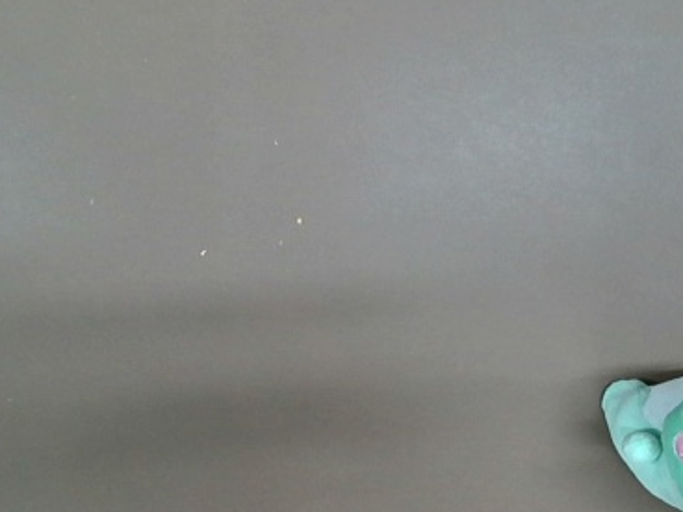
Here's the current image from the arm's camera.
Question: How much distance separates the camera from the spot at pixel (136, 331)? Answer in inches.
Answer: Approximately 23.3 in.

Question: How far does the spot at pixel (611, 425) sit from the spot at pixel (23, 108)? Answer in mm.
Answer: Approximately 522 mm.

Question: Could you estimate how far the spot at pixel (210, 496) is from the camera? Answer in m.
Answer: Approximately 0.596 m.

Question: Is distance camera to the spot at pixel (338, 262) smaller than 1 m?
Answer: Yes.

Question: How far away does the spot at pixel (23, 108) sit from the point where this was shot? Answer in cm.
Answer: Approximately 58.8 cm.

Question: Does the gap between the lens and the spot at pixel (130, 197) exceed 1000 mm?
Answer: No.

